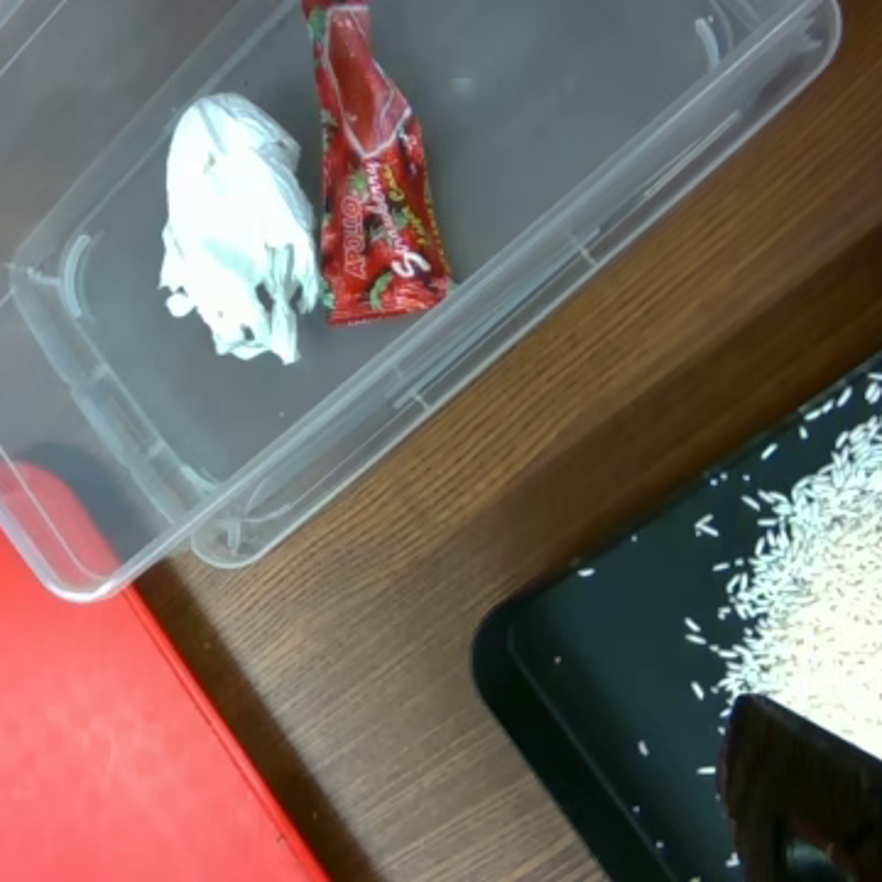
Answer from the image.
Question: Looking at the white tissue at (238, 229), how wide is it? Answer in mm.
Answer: 60 mm

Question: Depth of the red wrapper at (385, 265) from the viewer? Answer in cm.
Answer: 31.1 cm

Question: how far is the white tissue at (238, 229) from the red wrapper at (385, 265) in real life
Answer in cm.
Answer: 6.2 cm

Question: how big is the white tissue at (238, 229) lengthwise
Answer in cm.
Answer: 10.1 cm

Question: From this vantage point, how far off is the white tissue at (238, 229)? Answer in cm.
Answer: 32.0 cm

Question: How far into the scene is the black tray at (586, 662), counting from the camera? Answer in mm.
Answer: 305 mm

